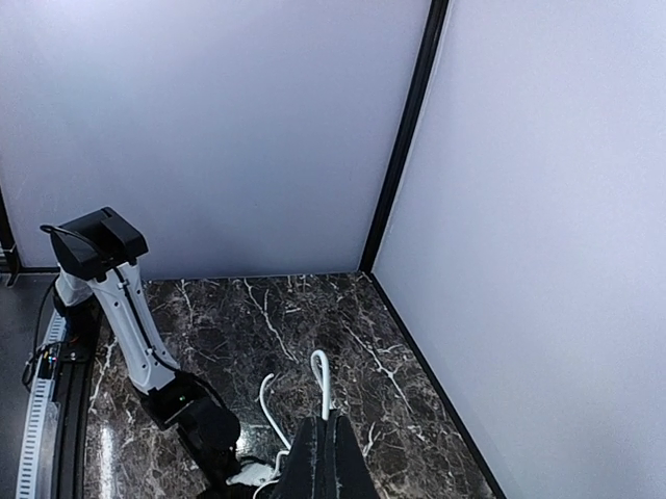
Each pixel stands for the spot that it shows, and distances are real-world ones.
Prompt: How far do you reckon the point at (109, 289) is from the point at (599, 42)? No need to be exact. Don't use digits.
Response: Seventy-six centimetres

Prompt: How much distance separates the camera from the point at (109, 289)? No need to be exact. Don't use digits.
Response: Thirty-seven centimetres

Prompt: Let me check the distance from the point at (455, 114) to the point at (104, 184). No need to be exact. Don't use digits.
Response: Seventy-nine centimetres

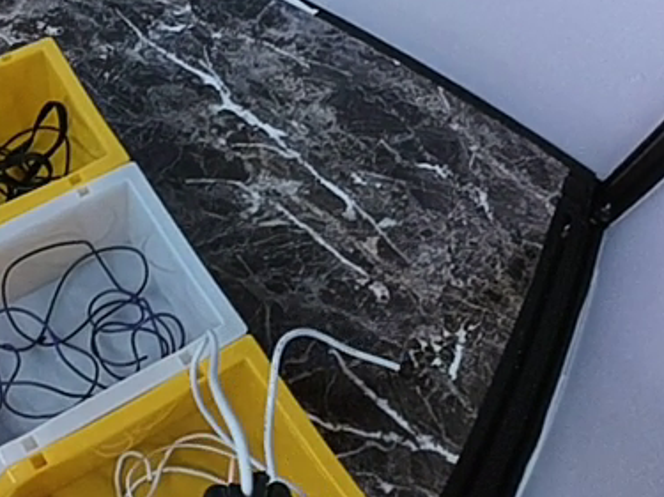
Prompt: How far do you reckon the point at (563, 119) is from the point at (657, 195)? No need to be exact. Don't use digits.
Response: Eleven centimetres

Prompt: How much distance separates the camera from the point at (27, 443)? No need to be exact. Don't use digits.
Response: Twenty-five centimetres

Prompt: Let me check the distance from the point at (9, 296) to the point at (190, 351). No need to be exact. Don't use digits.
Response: Fourteen centimetres

